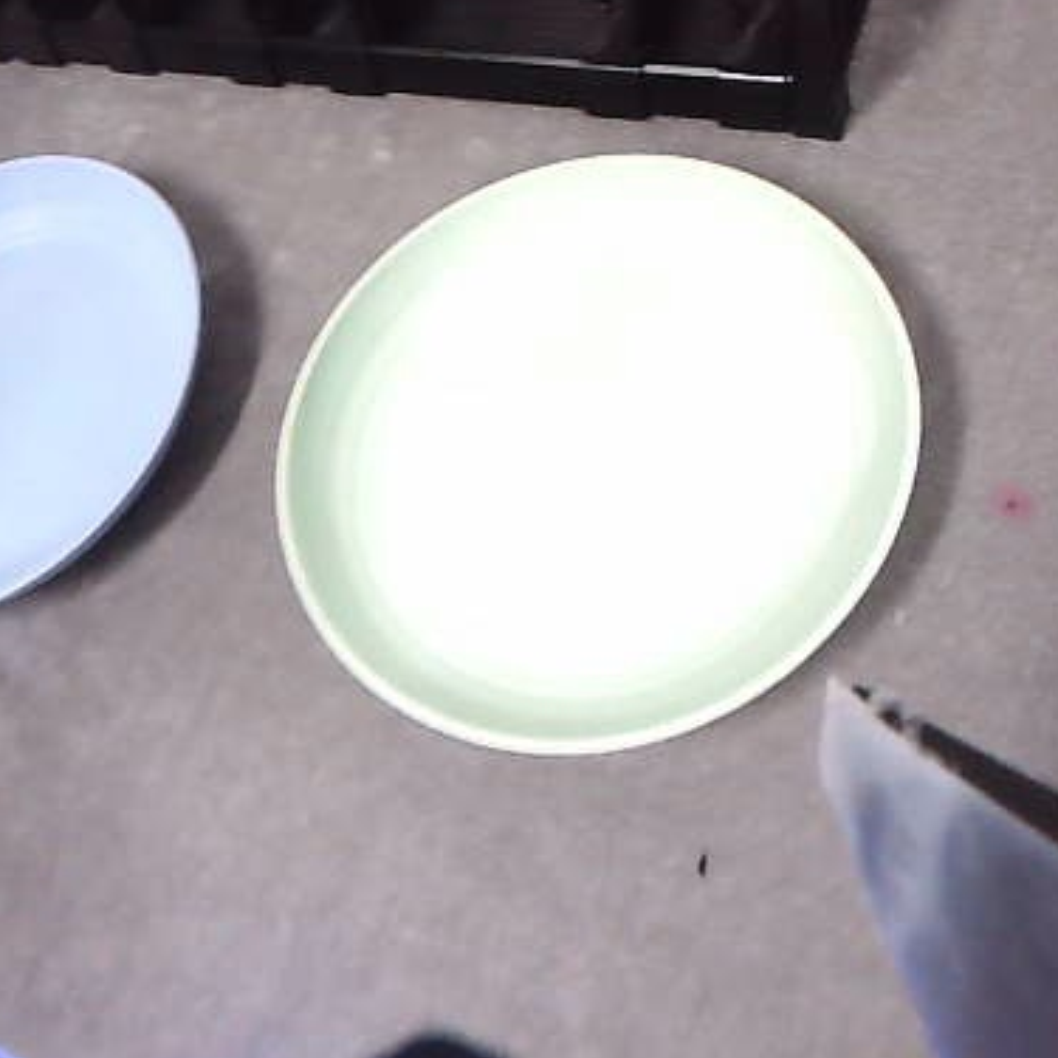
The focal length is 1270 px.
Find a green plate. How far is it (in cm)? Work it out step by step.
Location: (602, 444)
Edges: (302, 602), (895, 306)
Apparent span = √((895 − 302)² + (602 − 306)²) = 663 px
Physical span ≈ 20.0 cm
Depth = focal length × physical span ÷ apparent span = 1270 × 20.0 ÷ 663 = 38.3 cm
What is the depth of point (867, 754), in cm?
12.1
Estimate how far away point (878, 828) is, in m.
0.118
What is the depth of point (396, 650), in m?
0.407
